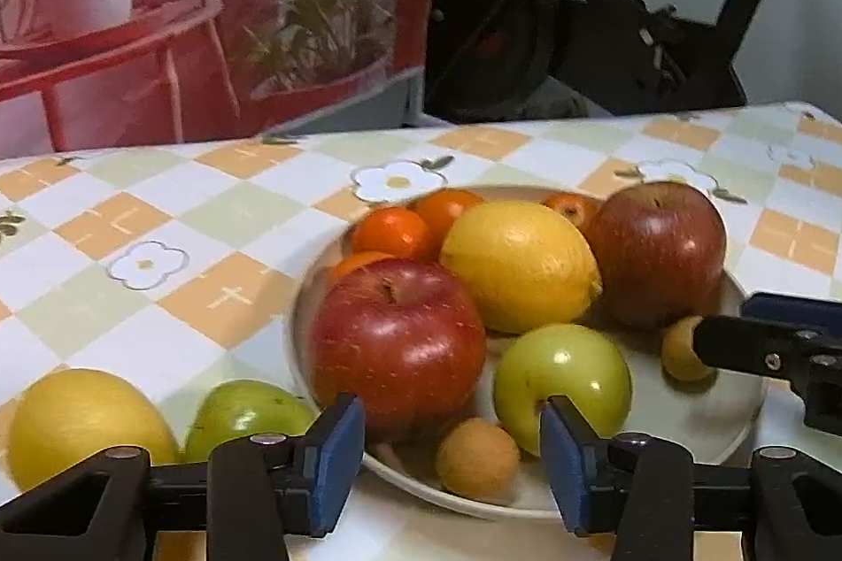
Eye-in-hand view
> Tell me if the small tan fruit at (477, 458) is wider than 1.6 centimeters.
yes
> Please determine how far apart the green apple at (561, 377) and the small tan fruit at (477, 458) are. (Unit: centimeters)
~3.7 centimeters
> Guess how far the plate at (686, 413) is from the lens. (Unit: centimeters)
~24.7 centimeters
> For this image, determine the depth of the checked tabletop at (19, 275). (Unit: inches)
~12.0 inches
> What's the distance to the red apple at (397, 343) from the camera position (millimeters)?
~203 millimeters
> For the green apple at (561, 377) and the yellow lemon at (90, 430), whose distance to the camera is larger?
the green apple
